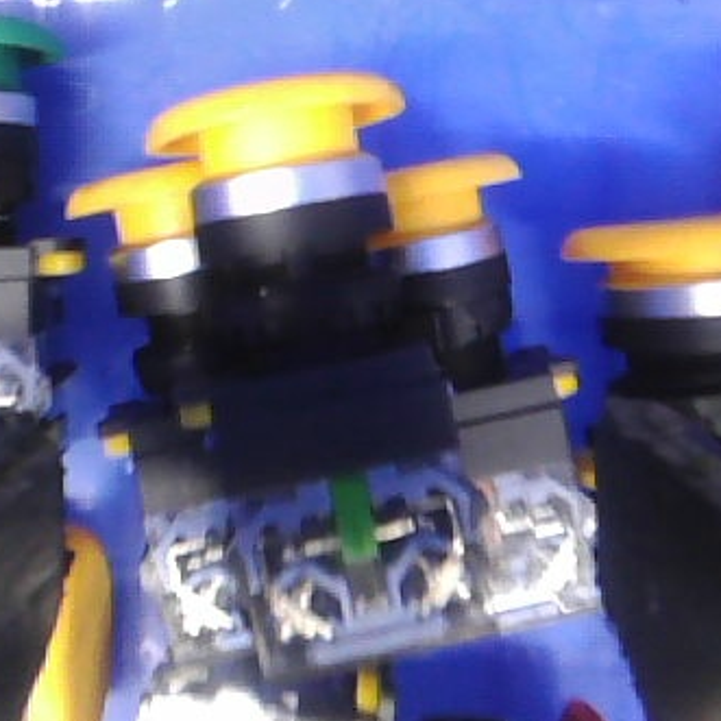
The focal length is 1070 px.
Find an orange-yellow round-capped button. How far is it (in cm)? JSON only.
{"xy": [297, 118], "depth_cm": 14.9}
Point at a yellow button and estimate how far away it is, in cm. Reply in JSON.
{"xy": [151, 201], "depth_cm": 17.3}
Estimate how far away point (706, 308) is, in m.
0.17
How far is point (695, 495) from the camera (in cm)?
9.3
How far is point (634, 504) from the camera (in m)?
0.10
